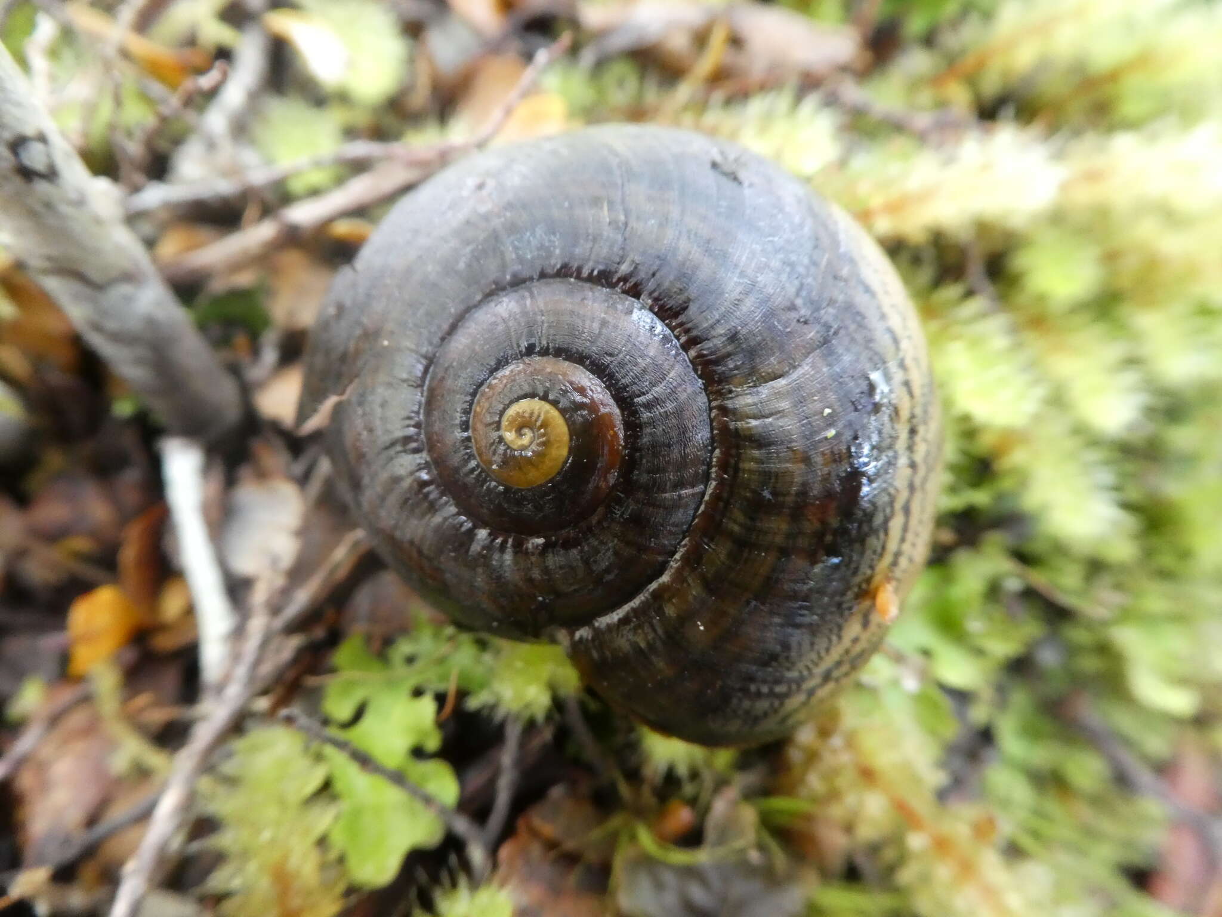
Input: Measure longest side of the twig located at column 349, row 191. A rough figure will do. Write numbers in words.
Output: Four centimetres.
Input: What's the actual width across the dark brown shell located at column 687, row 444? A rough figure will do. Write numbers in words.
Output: Four centimetres.
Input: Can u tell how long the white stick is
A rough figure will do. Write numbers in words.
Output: Two centimetres.
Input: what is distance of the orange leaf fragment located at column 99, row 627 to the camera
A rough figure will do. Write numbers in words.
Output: Seven centimetres.
